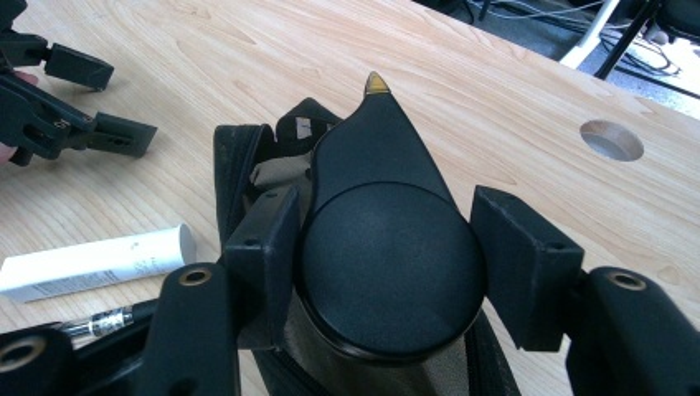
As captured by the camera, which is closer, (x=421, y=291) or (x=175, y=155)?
(x=421, y=291)

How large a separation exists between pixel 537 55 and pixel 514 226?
369mm

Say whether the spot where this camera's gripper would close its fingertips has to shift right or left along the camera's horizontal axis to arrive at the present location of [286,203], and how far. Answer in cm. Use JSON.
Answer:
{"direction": "left", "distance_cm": 2.5}

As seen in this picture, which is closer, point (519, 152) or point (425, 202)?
point (425, 202)

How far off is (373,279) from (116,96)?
1.014 ft

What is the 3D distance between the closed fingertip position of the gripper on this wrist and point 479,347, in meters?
0.06

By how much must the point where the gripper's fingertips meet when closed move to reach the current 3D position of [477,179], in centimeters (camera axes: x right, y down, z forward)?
(8.5, -2.0, 15.0)

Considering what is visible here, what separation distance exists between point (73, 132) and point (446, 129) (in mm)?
255

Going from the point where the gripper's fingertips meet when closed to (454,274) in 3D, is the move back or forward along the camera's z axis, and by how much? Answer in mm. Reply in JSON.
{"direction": "back", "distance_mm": 25}

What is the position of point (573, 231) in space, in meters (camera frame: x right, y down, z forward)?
(0.150, 0.023, 0.239)

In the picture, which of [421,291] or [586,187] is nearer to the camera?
[421,291]

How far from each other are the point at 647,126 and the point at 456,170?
19.4 centimetres

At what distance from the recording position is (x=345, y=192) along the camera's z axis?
99mm

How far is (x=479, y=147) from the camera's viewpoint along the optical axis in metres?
0.28

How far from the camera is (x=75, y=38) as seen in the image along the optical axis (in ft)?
1.14

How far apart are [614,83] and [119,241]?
5.737ft

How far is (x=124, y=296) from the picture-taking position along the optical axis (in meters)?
0.20

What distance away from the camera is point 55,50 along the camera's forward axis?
26.2 cm

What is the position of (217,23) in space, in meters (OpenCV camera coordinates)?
(-0.139, -0.183, 0.376)

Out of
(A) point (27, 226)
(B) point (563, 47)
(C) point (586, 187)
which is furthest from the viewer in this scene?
(B) point (563, 47)

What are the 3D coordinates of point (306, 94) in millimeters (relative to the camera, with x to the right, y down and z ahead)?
(-37, -89, 311)

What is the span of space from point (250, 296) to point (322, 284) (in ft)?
0.07

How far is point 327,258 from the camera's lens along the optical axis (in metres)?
0.09

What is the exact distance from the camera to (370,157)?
0.12m

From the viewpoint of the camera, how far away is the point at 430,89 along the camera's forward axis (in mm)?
326

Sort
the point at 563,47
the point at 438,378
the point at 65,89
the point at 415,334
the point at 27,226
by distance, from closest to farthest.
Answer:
the point at 415,334, the point at 438,378, the point at 27,226, the point at 65,89, the point at 563,47

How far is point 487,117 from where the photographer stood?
30.7 centimetres
